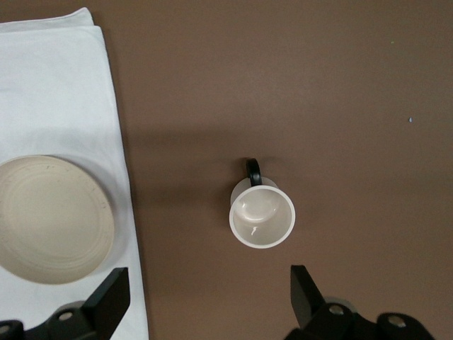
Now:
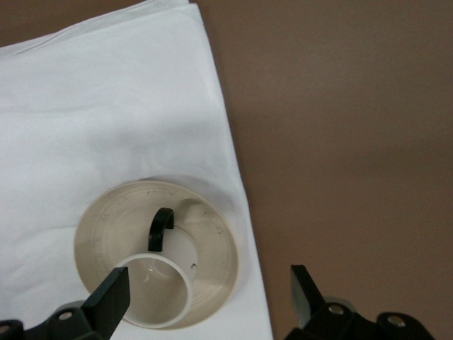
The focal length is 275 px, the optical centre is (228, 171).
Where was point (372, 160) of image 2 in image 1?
[228, 164]
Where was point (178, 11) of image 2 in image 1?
[83, 29]
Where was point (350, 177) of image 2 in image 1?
[211, 176]
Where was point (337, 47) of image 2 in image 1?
[204, 75]
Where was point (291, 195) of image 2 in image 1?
[165, 184]
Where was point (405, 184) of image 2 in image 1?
hidden
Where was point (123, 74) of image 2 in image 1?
[36, 69]
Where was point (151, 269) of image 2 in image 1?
[44, 232]
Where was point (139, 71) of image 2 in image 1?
[49, 69]
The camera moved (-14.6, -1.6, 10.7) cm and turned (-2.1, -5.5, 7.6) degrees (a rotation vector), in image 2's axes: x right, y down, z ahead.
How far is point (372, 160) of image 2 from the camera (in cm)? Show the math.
Same point in image 1: (228, 164)
Lens distortion: small
Without the rotation = (228, 164) rotated by (2.1, 5.5, -7.6) degrees = (253, 152)
Disparity in x = 253 - 372 = -119 px
Pixels from centre = 253 - 228 = 25 px
Depth = (focal length * move right - pixels from centre * move ahead) / disparity = (275 * (-14.6) - 25 * 10.7) / (-119) = (-4015 - 267.5) / (-119) = -4282.5 / (-119) = 36.0 cm
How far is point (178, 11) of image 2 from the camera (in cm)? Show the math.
Same point in image 1: (83, 29)
Lens distortion: small
Without the rotation = (83, 29) rotated by (2.1, 5.5, -7.6) degrees = (96, 41)
Disparity in x = 96 - 178 = -82 px
Pixels from centre = 96 - 228 = -132 px
Depth = (focal length * move right - pixels from centre * move ahead) / disparity = (275 * (-14.6) - (-132) * 10.7) / (-82) = (-4015 - (-1412.4)) / (-82) = -2602.6 / (-82) = 31.7 cm
